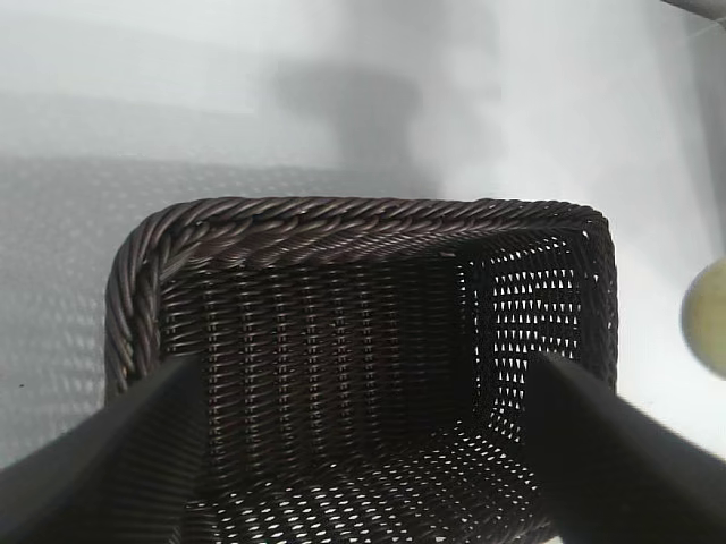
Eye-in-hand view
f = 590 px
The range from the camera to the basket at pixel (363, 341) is 36.6 centimetres.
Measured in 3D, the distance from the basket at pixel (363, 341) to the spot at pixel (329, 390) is 3.7 centimetres.
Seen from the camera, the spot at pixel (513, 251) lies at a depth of 38.8 centimetres.
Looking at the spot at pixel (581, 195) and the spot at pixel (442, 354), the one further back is the spot at pixel (581, 195).
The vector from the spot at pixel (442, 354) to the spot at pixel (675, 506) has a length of 33.3 centimetres.
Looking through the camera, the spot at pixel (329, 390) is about 35.3 centimetres away.
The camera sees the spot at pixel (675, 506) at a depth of 7.3 centimetres.
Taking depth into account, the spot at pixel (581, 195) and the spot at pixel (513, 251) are 16.7 centimetres apart.
